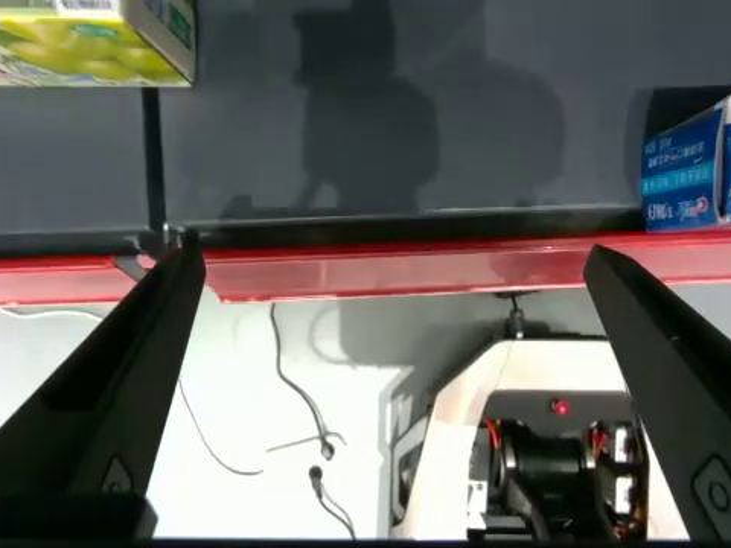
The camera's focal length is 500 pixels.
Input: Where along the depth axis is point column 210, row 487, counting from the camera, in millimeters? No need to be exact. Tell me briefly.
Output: The depth at point column 210, row 487 is 1207 mm.
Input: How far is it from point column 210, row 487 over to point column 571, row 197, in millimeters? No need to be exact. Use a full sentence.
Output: The Euclidean distance from point column 210, row 487 to point column 571, row 197 measures 1258 mm.
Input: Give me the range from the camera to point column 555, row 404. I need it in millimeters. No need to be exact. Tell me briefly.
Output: Point column 555, row 404 sits 923 mm from the camera.
